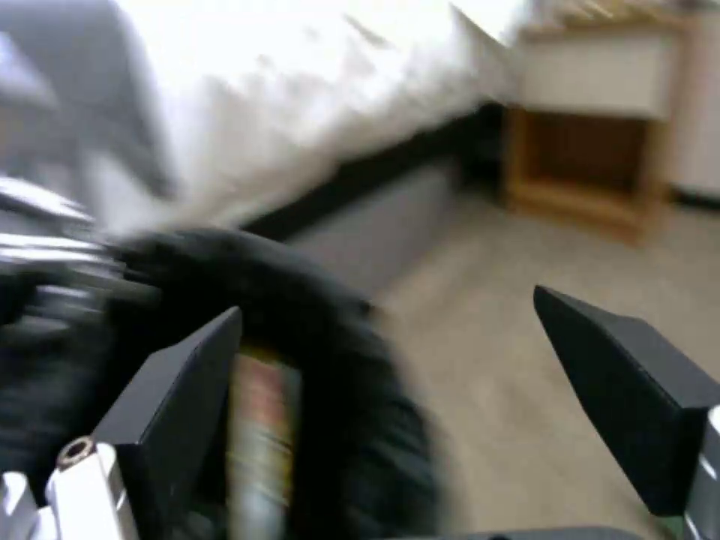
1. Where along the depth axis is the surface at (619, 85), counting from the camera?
930mm
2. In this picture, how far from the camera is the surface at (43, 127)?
436mm
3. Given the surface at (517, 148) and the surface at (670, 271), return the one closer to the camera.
the surface at (670, 271)
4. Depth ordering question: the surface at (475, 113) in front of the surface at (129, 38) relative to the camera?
no
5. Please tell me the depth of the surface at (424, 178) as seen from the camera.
1176mm
